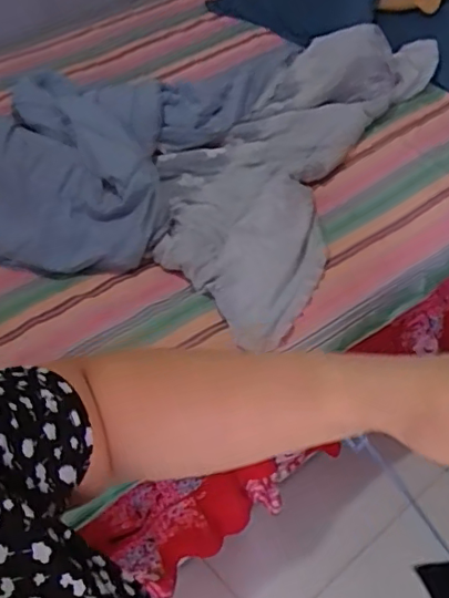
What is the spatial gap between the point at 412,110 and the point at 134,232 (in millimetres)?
858

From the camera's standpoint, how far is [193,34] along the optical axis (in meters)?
2.082

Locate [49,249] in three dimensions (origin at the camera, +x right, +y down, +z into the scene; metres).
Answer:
(-0.417, -0.117, 1.467)

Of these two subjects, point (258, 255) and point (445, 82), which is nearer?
point (258, 255)

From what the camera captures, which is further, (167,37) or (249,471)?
(167,37)

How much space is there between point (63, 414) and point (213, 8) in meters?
2.053

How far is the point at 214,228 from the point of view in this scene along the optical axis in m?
1.401

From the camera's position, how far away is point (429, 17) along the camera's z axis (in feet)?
5.984

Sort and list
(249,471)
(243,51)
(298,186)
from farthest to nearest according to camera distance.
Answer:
1. (243,51)
2. (298,186)
3. (249,471)

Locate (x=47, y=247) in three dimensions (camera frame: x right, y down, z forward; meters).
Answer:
(-0.422, -0.122, 1.468)

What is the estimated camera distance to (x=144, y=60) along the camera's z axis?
2.076 metres

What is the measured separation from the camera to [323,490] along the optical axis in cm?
147.4

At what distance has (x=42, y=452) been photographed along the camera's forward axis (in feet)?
1.116

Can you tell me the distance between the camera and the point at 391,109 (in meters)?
1.691

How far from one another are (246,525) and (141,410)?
3.609 ft

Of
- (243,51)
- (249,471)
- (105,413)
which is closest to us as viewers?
(105,413)

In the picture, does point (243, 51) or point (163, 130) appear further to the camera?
point (243, 51)

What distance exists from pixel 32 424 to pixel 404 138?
1.486 metres

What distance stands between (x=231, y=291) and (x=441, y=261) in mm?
509

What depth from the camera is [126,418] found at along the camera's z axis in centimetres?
40.4

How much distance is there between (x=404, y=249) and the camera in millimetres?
1402

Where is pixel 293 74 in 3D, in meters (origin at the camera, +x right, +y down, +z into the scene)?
(0.175, -0.574, 1.621)

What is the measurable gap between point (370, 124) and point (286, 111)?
0.225 metres
